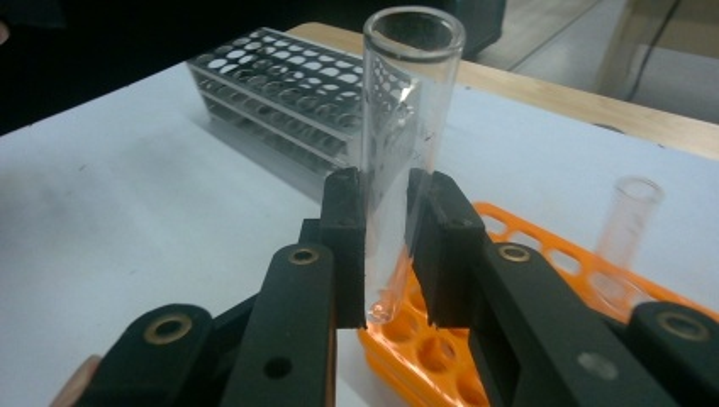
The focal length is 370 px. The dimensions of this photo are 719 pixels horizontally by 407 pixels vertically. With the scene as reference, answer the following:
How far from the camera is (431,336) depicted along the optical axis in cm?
18.2

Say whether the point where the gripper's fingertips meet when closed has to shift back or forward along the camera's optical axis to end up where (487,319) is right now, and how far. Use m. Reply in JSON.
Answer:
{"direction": "back", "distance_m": 0.038}

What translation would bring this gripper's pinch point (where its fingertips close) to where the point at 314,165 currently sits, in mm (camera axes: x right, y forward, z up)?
(-49, 221, 41)

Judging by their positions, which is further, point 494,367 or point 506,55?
point 506,55

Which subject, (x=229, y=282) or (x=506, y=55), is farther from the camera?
(x=506, y=55)

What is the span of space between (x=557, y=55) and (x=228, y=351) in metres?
2.34

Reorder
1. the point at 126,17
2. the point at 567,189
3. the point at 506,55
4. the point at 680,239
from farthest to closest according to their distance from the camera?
1. the point at 506,55
2. the point at 126,17
3. the point at 567,189
4. the point at 680,239

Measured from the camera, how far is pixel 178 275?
28.2 cm

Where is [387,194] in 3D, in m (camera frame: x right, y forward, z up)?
(0.006, 0.081, 0.002)

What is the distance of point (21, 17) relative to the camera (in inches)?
10.25

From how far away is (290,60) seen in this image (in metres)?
0.37

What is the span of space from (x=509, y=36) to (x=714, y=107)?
1.07m

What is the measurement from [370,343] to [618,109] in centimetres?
41.8

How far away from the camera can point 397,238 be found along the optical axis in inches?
3.53

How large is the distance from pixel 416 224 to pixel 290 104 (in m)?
0.25

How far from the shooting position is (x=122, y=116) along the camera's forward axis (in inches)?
18.16

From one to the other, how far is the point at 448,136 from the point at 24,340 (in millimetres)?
382

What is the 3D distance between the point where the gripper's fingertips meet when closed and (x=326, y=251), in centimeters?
4.1

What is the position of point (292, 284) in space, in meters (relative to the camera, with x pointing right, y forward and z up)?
(-0.012, 0.065, -0.014)

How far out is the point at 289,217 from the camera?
0.32m

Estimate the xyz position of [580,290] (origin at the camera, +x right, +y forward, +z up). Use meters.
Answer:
(0.116, 0.192, -0.046)

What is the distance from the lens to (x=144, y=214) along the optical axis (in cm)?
33.3

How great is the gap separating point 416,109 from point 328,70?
297 mm

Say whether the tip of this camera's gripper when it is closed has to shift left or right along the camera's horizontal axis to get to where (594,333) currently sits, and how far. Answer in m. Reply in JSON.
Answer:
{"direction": "right", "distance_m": 0.026}

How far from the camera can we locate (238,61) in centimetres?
37.3

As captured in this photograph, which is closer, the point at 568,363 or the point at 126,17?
the point at 568,363

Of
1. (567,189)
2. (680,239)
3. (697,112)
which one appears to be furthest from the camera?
(697,112)
